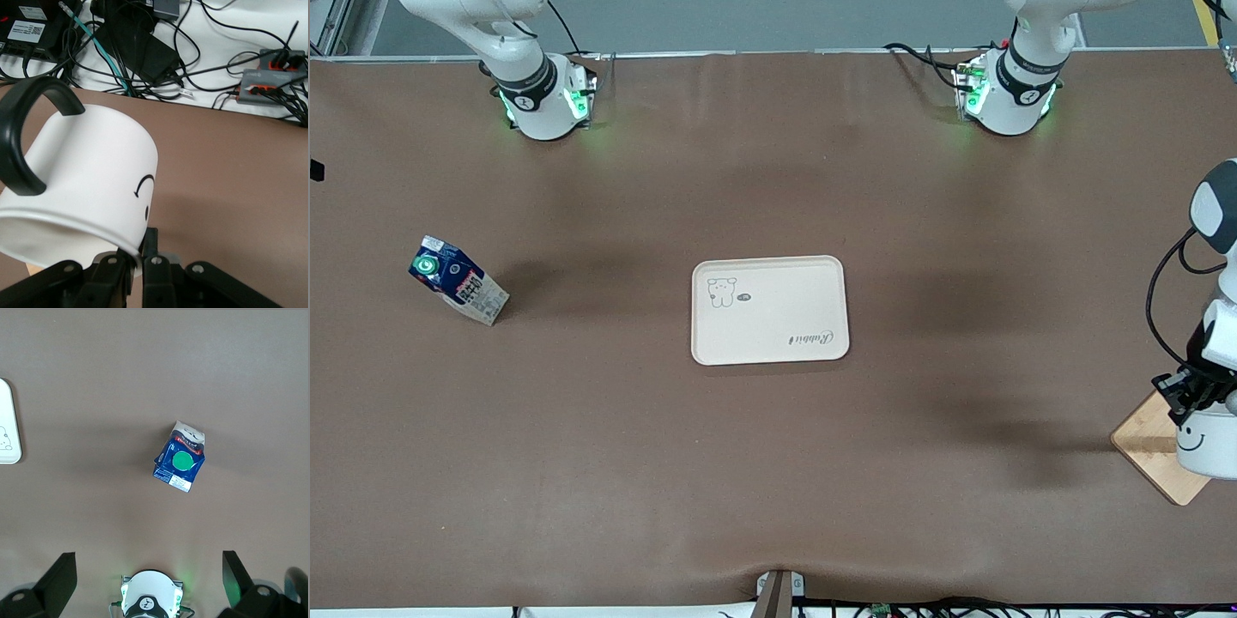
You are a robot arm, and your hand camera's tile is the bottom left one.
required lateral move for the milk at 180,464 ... Right.
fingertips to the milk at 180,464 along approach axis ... 10 in.
